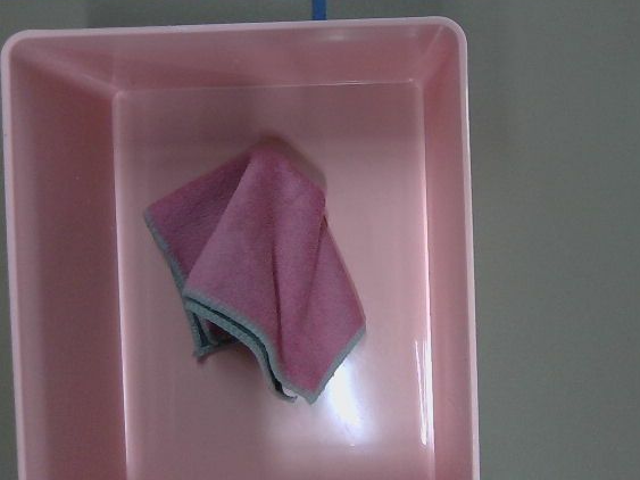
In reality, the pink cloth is 11.0 centimeters wide.
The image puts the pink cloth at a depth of 32.7 centimeters.
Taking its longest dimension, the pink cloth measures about 17.3 centimeters.
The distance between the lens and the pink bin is 37.5 centimeters.
